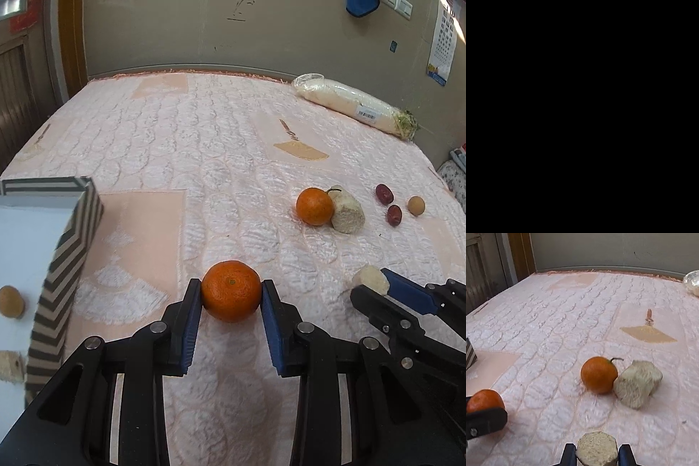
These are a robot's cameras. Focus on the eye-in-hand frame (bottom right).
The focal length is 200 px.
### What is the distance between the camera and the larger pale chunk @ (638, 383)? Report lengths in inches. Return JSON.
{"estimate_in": 5.7}

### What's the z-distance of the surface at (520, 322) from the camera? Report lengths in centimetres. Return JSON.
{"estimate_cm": 32.5}

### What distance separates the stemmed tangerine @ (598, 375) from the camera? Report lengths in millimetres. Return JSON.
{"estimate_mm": 162}

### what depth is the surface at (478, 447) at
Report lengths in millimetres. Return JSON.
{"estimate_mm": 138}

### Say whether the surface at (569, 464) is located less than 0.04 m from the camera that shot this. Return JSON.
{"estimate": false}

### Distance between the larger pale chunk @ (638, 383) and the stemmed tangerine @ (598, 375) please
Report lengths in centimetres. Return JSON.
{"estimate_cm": 3.5}

